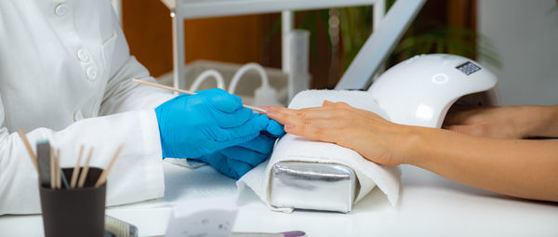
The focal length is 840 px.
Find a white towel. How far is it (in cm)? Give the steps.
Pixel: (325, 151)
Edge pixels: (236, 183), (398, 168)
Apparent size = sqrt((398 - 236)^2 + (183 - 168)^2) = 163 px
Physical size ≈ 24.1 cm
Distance from the camera = focal length * physical size / apparent size = 840 * 24.1 / 163 = 124.2 cm
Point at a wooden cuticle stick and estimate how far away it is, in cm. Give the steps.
Pixel: (76, 168)
Edge pixels: (72, 188), (83, 145)
Apparent size = sqrt((83 - 72)^2 + (188 - 145)^2) = 44 px
Physical size ≈ 5.1 cm
Distance from the camera = focal length * physical size / apparent size = 840 * 5.1 / 44 = 97.4 cm
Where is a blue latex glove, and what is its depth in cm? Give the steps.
Pixel: (205, 124)
Edge pixels: (159, 128), (268, 118)
Apparent size = sqrt((268 - 159)^2 + (128 - 118)^2) = 109 px
Physical size ≈ 16.3 cm
Distance from the camera = focal length * physical size / apparent size = 840 * 16.3 / 109 = 125.6 cm
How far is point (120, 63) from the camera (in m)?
1.597
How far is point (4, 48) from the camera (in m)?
1.296
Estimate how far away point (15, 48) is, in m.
1.315
